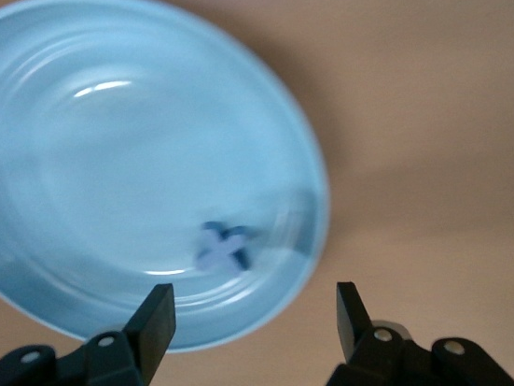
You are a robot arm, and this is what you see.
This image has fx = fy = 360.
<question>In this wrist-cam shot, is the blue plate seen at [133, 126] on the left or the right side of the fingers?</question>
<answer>left</answer>
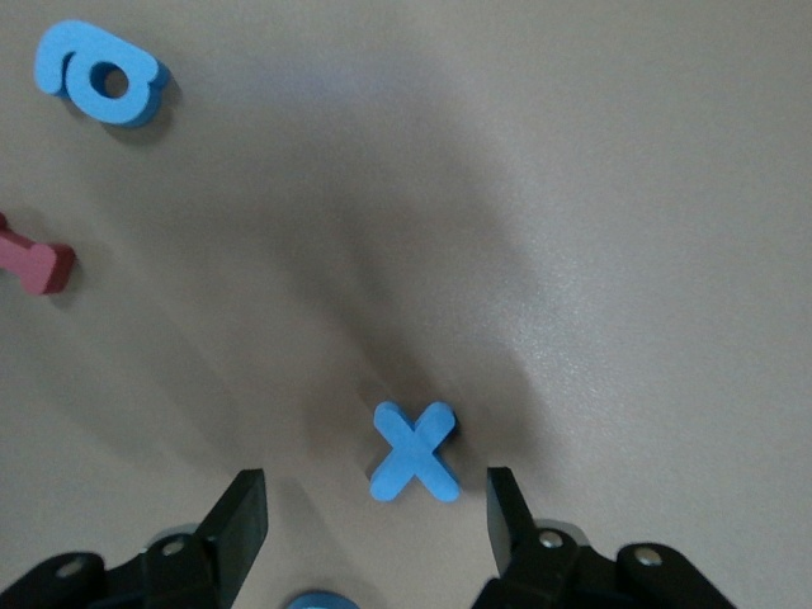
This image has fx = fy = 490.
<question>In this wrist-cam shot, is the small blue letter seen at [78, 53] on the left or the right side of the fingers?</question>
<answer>left</answer>
